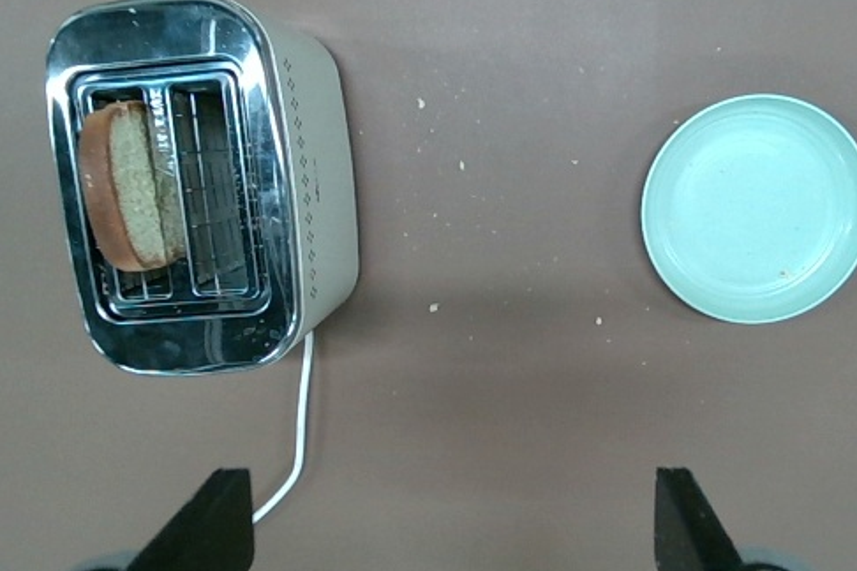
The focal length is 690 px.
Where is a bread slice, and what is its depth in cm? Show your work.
Location: (131, 194)
Endpoints: (110, 105), (147, 270)
Apparent size = √((147 - 110)² + (270 - 105)²) = 169 px
Physical size ≈ 10.2 cm
Distance from the camera = focal length · physical size / apparent size = 690 · 10.2 / 169 = 41.6 cm
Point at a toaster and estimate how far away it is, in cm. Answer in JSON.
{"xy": [237, 88], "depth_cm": 42.9}
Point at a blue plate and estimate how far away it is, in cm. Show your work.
Location: (759, 194)
Endpoints: (758, 96), (758, 321)
Apparent size = 321 - 96 = 225 px
Physical size ≈ 19.7 cm
Distance from the camera = focal length · physical size / apparent size = 690 · 19.7 / 225 = 60.4 cm
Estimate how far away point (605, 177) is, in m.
0.607
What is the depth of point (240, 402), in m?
0.649
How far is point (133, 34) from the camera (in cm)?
42.5
